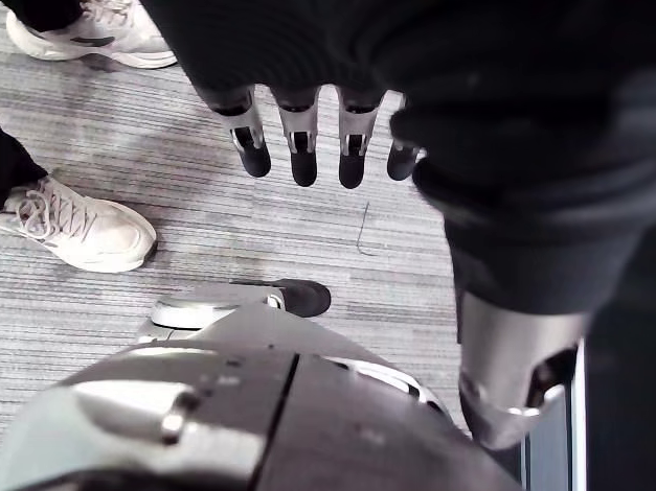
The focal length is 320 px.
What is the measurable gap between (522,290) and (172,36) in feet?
0.326

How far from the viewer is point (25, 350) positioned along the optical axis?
1.569ft

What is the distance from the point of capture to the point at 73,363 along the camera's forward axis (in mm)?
485

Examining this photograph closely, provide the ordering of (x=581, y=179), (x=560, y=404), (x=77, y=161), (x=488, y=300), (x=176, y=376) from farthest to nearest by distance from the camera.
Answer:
(x=77, y=161), (x=560, y=404), (x=176, y=376), (x=488, y=300), (x=581, y=179)

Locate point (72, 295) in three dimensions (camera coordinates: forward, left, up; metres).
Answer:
(0.503, 0.395, -0.077)

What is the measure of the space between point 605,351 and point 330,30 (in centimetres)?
60.6

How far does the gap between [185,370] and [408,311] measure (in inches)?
21.11

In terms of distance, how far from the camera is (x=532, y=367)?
0.239 feet

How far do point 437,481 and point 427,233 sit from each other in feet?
1.921

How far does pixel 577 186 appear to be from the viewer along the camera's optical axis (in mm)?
50

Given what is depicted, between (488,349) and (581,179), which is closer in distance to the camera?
(581,179)

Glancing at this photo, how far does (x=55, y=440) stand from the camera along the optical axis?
3.09 inches

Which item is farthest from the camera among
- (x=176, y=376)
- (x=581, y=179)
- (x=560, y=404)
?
(x=560, y=404)

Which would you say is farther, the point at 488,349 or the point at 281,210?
the point at 281,210

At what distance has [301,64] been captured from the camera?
0.261ft

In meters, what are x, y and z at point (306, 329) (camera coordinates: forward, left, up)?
(0.171, 0.012, -0.046)

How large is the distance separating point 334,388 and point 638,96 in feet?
0.286

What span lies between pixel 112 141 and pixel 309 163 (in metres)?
0.528

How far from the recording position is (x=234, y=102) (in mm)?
121

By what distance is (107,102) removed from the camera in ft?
1.866

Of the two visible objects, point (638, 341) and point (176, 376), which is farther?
point (638, 341)

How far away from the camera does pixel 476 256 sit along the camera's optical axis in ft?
0.219

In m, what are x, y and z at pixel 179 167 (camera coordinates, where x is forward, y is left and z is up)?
(0.567, 0.258, 0.135)
